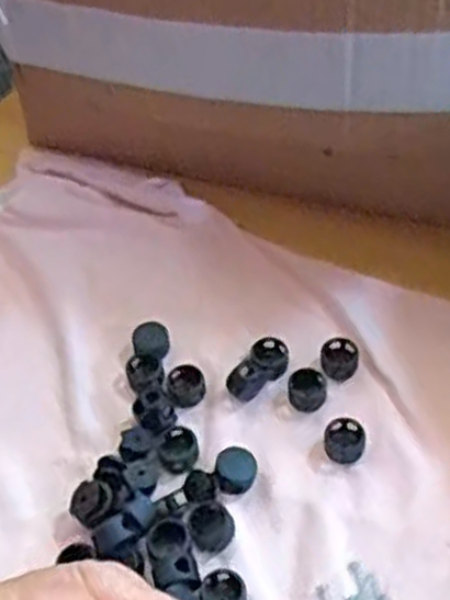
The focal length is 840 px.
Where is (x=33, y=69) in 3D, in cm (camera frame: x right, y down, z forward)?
(-10.1, -12.1, 43.6)

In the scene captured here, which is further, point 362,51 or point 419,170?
point 419,170

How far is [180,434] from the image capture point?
364mm

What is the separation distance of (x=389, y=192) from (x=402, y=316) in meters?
0.07

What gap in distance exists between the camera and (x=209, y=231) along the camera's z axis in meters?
0.44

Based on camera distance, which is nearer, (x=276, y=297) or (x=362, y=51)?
(x=362, y=51)

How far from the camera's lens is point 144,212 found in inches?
17.63

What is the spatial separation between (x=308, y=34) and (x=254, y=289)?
0.12 m

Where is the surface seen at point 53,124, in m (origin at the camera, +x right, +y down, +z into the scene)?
(-0.097, -0.099, 0.472)

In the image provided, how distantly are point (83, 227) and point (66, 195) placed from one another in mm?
26

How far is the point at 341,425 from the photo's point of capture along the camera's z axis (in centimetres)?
36.2

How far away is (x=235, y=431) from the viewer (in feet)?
1.21

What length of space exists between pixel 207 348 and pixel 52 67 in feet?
0.55

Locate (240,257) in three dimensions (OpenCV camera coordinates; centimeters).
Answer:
(0.8, -2.2, 42.6)

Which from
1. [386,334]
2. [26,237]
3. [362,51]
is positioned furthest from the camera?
[26,237]

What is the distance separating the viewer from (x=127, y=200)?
0.46 m

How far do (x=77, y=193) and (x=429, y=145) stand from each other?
19.2cm

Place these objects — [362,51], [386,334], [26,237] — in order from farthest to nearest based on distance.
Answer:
[26,237] > [386,334] > [362,51]

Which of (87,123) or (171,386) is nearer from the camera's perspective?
(171,386)

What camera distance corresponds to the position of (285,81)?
389mm

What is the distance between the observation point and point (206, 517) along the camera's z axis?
1.118 ft

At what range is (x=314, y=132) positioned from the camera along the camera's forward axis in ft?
1.34

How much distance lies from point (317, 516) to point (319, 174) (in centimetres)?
17.3
